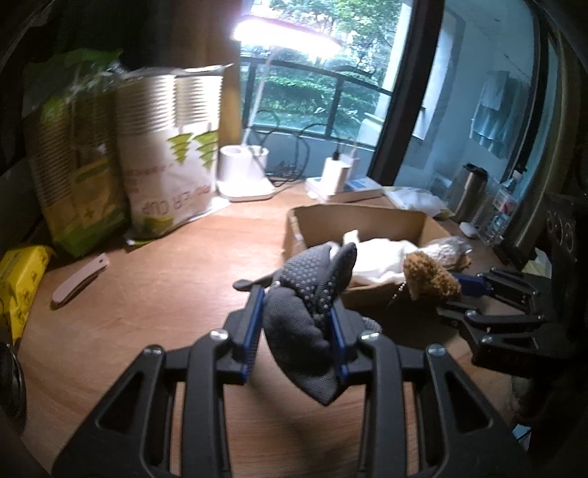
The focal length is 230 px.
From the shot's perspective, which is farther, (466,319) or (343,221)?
(343,221)

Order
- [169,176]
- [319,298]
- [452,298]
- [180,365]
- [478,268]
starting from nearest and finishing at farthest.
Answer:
1. [180,365]
2. [319,298]
3. [452,298]
4. [169,176]
5. [478,268]

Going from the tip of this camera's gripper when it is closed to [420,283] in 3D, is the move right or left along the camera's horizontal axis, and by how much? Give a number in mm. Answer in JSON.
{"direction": "right", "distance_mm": 92}

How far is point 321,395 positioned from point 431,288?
0.106m

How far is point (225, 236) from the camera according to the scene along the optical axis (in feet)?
1.007

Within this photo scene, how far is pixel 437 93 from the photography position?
5.062 feet

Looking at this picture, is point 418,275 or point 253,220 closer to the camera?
point 418,275

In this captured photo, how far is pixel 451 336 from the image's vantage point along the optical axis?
228 millimetres

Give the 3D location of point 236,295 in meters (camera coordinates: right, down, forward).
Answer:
(-0.061, 0.064, 0.236)

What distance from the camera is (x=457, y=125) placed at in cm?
157.2

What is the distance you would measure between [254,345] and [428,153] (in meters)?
2.598

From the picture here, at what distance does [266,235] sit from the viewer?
32.8cm

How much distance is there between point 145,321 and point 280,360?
6.55 inches

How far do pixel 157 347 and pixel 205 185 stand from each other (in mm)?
271

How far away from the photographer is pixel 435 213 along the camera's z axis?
478 mm

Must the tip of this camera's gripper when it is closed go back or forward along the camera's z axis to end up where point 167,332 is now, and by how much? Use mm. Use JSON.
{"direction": "forward", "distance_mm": 49}

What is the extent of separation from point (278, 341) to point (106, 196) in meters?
0.280

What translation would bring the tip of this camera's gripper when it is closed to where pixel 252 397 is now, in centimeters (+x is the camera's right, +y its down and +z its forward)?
(-3.3, 10.1, 2.3)

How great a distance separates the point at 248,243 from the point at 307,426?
237 mm

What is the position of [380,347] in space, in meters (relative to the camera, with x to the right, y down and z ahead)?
(0.032, 0.040, 0.071)

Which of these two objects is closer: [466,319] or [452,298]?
[466,319]

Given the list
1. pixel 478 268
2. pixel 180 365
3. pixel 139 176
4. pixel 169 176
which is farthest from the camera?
pixel 478 268

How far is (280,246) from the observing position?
0.314 metres

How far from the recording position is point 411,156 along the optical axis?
2.016 metres

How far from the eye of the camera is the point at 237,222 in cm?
33.8

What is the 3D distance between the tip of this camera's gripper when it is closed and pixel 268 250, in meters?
0.177

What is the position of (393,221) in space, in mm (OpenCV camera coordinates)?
(167, -26, 343)
